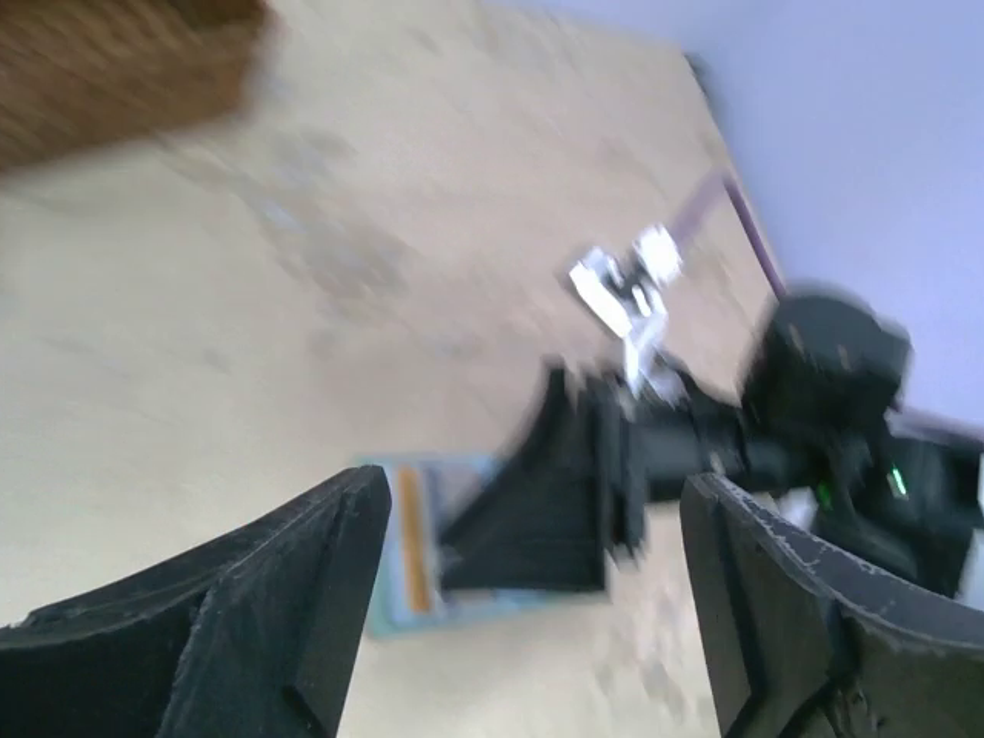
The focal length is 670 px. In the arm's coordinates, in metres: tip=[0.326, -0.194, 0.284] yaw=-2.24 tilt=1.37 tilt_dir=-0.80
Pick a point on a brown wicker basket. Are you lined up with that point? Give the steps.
Brown wicker basket: pixel (43, 77)
Going straight down, the gripper lands at: (271, 619)
Offset right in the image ≈ -0.162 m
Offset up in the image ≈ 0.211 m
Image right, in the arm's axes = (cos(yaw), sin(yaw)) = (cos(-2.24), sin(-2.24)) = (-0.620, -0.784)
Image up, in the arm's axes = (-sin(yaw), cos(yaw)) = (0.784, -0.620)
Move = offset right × image right + offset up × image up = -0.162 × (-0.620, -0.784) + 0.211 × (0.784, -0.620) = (0.266, -0.004) m
Target = tip + move = (0.326, -0.194) + (0.266, -0.004) = (0.592, -0.198) m
Length of the move = √(0.266² + (-0.004)²) = 0.266 m
Lined up (within 0.02 m)? 0.266 ≥ 0.02, so no
